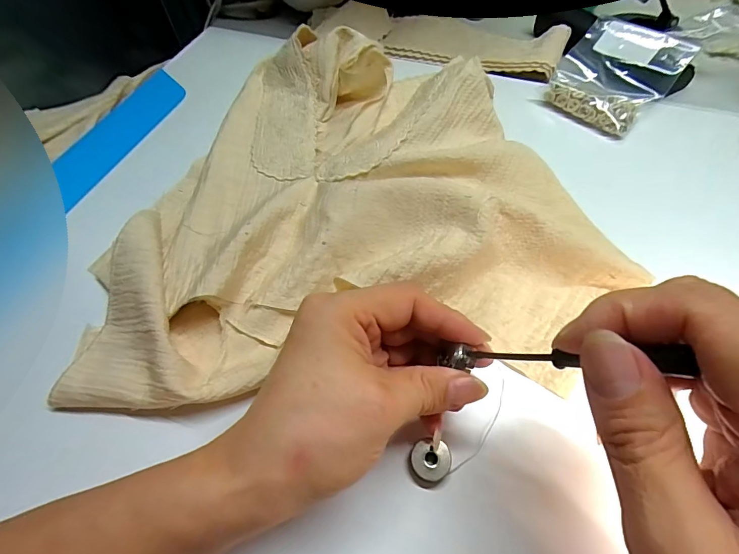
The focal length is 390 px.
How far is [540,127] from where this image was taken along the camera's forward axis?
1.138 ft

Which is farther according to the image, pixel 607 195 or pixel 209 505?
pixel 607 195

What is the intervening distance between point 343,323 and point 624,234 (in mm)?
237

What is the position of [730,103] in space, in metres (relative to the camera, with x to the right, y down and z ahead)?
(0.315, -0.151, 0.343)

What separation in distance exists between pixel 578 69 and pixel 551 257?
21.5 cm

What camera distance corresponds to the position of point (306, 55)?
360 millimetres

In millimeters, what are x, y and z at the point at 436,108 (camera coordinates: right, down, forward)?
(51, -127, 298)

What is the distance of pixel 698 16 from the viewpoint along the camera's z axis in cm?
39.1

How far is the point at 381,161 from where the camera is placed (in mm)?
281

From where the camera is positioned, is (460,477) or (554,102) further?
(554,102)

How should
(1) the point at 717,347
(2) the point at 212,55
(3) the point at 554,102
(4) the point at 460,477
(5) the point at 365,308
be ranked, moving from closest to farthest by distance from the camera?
(1) the point at 717,347 < (5) the point at 365,308 < (4) the point at 460,477 < (3) the point at 554,102 < (2) the point at 212,55

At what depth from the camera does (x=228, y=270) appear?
243mm

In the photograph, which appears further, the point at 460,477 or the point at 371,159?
the point at 371,159

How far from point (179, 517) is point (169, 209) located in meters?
0.239

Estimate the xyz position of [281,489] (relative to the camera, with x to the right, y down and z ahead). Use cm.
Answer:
(-3.3, 7.9, 14.6)

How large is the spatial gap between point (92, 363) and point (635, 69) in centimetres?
47.8

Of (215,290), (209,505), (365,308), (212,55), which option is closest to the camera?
(209,505)

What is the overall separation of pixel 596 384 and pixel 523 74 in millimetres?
352

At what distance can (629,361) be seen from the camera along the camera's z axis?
0.389 ft

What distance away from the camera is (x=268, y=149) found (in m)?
0.332

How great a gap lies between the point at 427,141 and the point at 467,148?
1.18 inches

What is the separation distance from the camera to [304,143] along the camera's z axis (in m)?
0.326

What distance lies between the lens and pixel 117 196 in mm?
381
